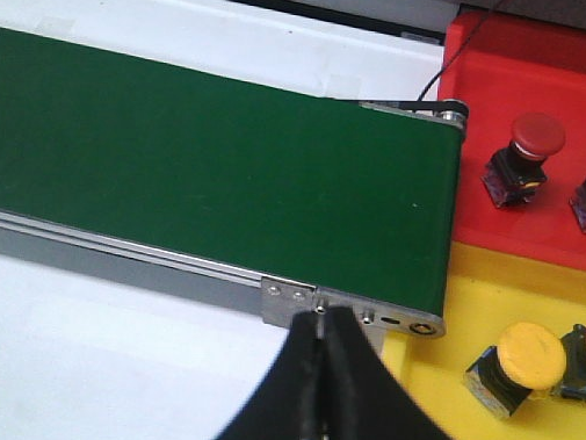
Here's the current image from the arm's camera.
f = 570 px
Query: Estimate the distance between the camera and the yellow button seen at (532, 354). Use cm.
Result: 31.9
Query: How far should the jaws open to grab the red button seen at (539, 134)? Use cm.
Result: 3.7
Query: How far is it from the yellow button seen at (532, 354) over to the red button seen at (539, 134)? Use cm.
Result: 16.4
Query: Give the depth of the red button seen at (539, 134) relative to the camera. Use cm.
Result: 40.7
